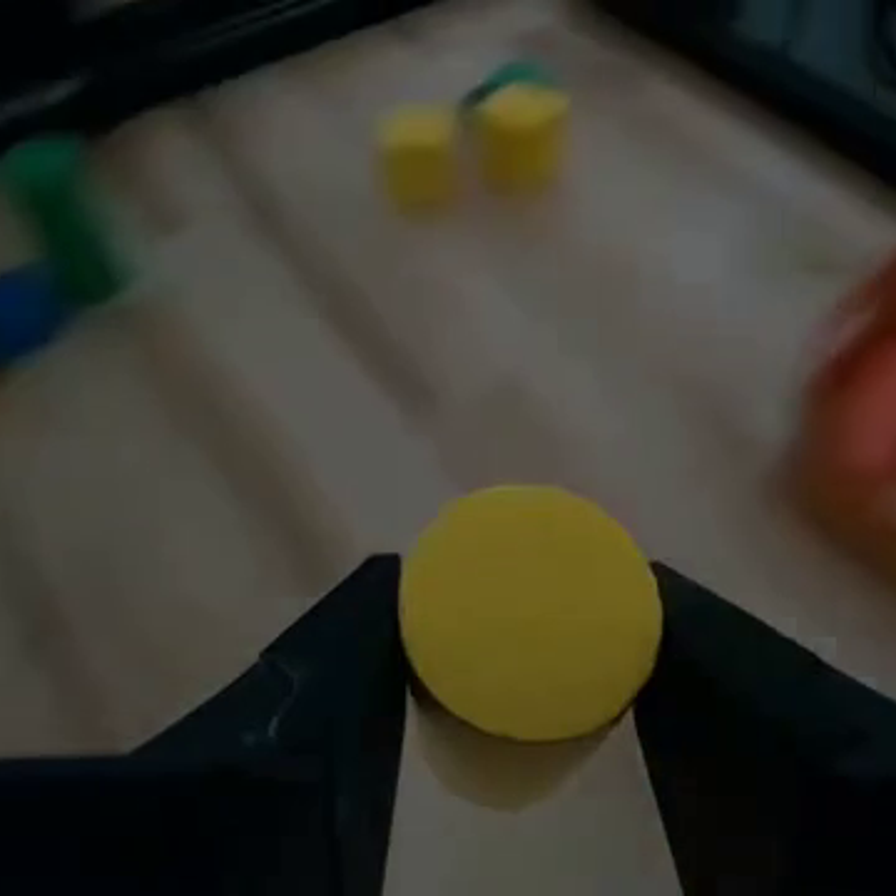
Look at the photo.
**Question:** Which side of the yellow cube located at x=523, y=110 needs a block so the green block located at x=43, y=172 can't slide sideways into it, right or left, from the camera's view?
**Answer:** Left.

**Question:** If the green block located at x=43, y=172 were pushed directly toward the centre of the photo, which way would it move in the image, left or right?
**Answer:** Right.

